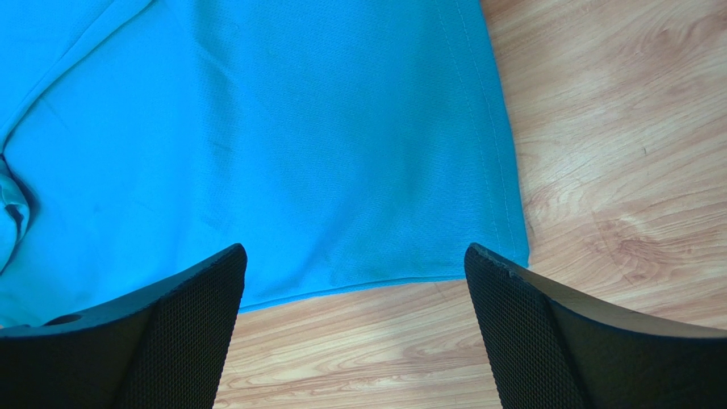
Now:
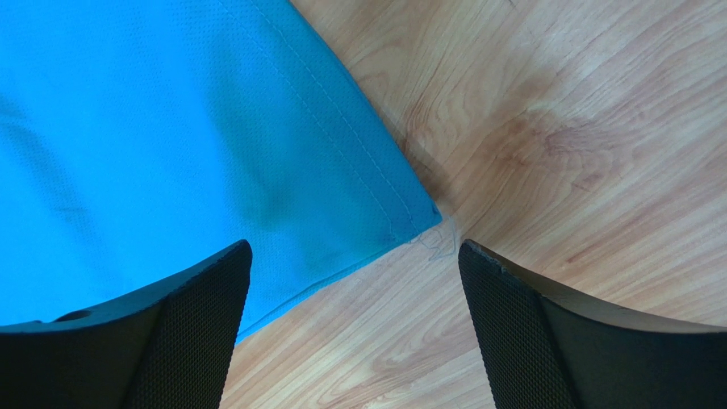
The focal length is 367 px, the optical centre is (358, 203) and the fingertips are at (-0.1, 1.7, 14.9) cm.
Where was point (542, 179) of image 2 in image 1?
[606, 265]
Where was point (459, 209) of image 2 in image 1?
[538, 263]
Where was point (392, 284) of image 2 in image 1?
[458, 296]
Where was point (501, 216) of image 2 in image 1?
[565, 278]
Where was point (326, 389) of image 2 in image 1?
[353, 357]
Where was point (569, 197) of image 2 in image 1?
[617, 284]
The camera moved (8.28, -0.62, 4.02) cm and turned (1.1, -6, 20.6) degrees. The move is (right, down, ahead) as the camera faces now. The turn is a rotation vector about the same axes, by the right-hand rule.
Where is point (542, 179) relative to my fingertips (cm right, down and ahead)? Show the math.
Match in image 1: (606, 265)
Lens distortion: small
With the camera's turn undone = (606, 265) rotated by (-1.1, 6, -20.6) degrees = (674, 171)
Shift in x = 674 - 542 = 132 px
Pixels from centre = 674 - 358 = 316 px
Depth = (focal length * move right - pixels from centre * move ahead) / shift = (367 * 8.28 - 316 * 4.02) / 132 = (3038.76 - 1270.32) / 132 = 1768.44 / 132 = 13.4 cm
Right of the camera = (x - centre x) * depth / focal length = (542 - 358) * 13.4 / 367 = 6.7 cm
Down from the camera = (y - centre y) * depth / focal length = (179 - 203) * 13.4 / 367 = -0.9 cm
From the fingertips = (right, down, depth) - fingertips = (6.7, -0.9, 13.4) - (-0.1, 1.7, 14.9) = (6.8, -2.6, -1.5) cm
Between the fingers? no
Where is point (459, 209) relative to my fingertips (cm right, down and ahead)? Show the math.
Match in image 1: (538, 263)
Lens distortion: small
With the camera's turn undone = (538, 263) rotated by (-1.1, 6, -20.6) degrees = (600, 195)
Shift in x = 600 - 459 = 141 px
Pixels from centre = 600 - 358 = 242 px
Depth = (focal length * move right - pixels from centre * move ahead) / shift = (367 * 8.28 - 242 * 4.02) / 141 = (3038.76 - 972.84) / 141 = 2065.92 / 141 = 14.7 cm
Right of the camera = (x - centre x) * depth / focal length = (459 - 358) * 14.7 / 367 = 4.0 cm
Down from the camera = (y - centre y) * depth / focal length = (209 - 203) * 14.7 / 367 = 0.2 cm
From the fingertips = (right, down, depth) - fingertips = (4.0, 0.2, 14.7) - (-0.1, 1.7, 14.9) = (4.1, -1.5, -0.2) cm
Between the fingers? maybe
